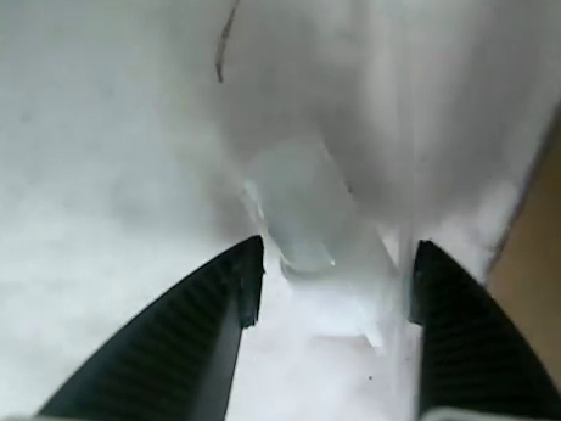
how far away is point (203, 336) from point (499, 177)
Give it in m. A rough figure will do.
0.09
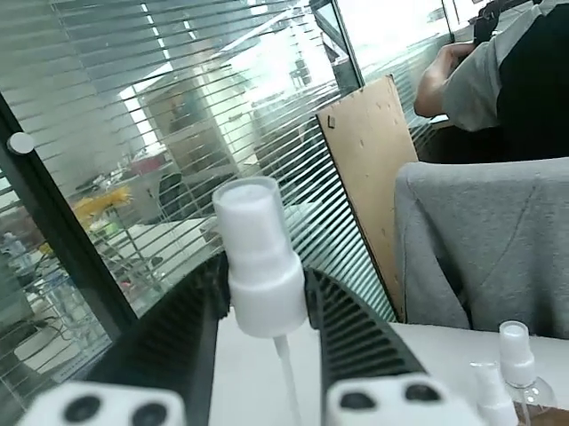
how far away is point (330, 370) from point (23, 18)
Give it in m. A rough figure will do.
0.69
